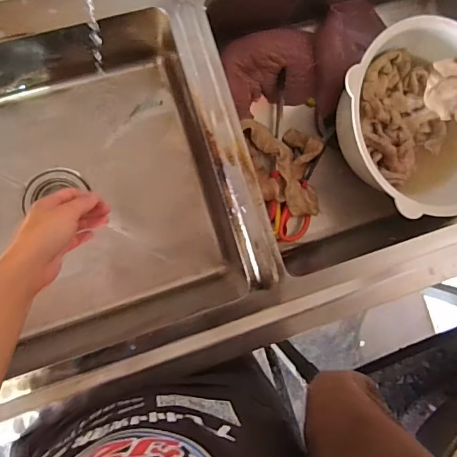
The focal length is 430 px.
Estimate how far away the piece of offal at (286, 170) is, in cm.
76.0
